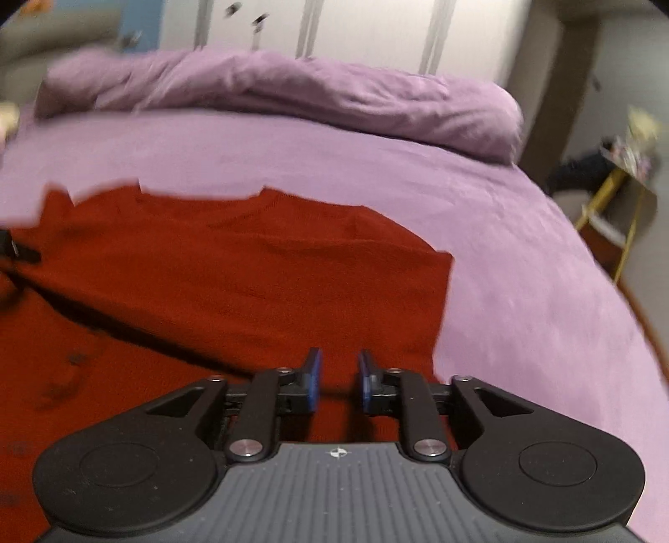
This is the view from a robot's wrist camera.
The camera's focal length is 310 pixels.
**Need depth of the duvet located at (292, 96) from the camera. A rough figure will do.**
631 mm

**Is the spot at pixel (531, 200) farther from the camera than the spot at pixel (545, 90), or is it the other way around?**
the spot at pixel (545, 90)

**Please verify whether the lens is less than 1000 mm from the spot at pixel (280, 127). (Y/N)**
Y

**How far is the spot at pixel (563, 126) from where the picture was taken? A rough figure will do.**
2154 mm

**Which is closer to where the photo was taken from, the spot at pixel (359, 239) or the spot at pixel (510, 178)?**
the spot at pixel (359, 239)

